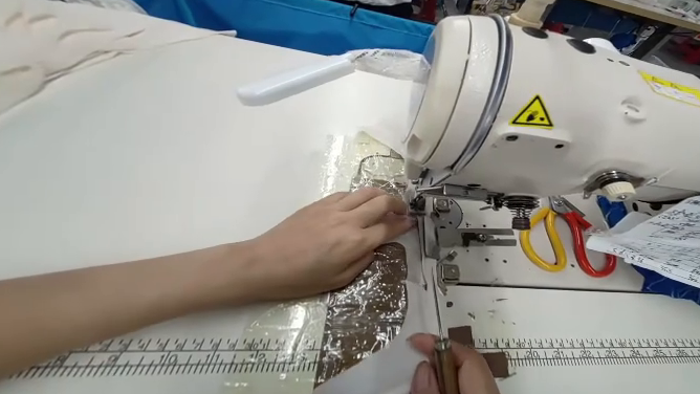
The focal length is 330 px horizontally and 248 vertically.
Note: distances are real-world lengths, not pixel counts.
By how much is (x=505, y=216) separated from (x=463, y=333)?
15.4 cm

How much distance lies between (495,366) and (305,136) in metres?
0.334

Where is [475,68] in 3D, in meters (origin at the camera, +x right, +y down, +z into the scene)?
(0.052, -0.073, 0.127)

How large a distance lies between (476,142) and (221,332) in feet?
0.802

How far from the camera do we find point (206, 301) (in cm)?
25.6

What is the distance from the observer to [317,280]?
27.1cm

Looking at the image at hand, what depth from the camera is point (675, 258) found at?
239 mm

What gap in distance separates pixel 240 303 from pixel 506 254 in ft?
0.756

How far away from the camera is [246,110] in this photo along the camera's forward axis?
16.02 inches

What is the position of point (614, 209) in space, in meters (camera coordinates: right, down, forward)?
(0.323, 0.025, 0.351)

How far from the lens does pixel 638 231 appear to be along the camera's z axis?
8.37 inches

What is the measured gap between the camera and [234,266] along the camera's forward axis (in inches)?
10.17

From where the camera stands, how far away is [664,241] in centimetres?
21.8

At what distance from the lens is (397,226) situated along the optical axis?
0.311m

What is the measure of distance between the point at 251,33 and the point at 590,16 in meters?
1.749

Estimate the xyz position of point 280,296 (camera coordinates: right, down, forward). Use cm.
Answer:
(-4.4, 8.9, 27.2)

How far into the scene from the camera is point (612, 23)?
127.3 centimetres
